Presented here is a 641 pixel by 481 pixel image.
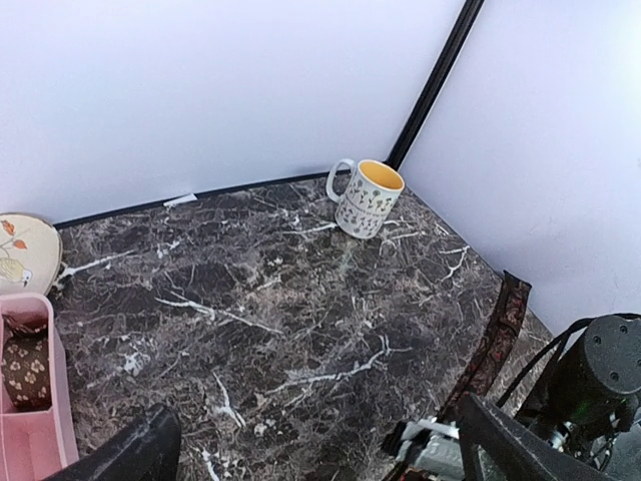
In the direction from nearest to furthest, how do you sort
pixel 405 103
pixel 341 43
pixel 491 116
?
pixel 341 43, pixel 491 116, pixel 405 103

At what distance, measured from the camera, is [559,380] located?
7.09 inches

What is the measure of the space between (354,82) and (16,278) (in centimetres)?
66.6

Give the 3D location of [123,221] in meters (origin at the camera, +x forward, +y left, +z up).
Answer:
(0.472, 0.288, 0.030)

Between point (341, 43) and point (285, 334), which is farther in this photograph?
point (341, 43)

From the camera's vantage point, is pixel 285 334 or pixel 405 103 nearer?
pixel 285 334

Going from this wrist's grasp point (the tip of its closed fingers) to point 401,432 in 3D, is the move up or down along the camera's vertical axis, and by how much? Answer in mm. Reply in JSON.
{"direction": "down", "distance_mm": 56}

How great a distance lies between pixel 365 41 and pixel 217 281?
0.500 meters

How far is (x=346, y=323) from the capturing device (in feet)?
1.560

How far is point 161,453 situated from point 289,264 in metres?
0.444

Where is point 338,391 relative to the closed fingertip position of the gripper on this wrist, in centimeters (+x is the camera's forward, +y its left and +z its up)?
(30.1, -2.9, -12.9)

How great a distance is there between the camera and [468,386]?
447mm

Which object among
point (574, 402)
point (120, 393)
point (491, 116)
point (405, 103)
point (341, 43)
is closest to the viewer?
point (574, 402)

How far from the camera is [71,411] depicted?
0.267 metres

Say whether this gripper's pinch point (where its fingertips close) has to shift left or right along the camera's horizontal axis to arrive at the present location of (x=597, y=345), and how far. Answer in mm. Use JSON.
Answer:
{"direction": "right", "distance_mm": 173}

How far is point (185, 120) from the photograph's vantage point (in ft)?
1.566

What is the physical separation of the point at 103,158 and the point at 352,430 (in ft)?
1.622

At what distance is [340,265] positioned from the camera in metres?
0.558

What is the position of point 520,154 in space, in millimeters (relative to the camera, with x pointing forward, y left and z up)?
(663, -471, 197)

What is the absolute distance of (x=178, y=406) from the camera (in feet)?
1.050

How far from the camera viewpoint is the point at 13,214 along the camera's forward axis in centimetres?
36.8

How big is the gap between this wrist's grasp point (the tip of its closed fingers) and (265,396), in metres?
0.302

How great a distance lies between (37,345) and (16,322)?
0.054 metres

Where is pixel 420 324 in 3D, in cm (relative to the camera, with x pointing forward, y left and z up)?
(51.6, -17.1, -13.0)

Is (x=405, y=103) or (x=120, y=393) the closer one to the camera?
(x=120, y=393)

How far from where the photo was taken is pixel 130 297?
0.390 m

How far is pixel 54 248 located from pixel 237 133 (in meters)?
0.345
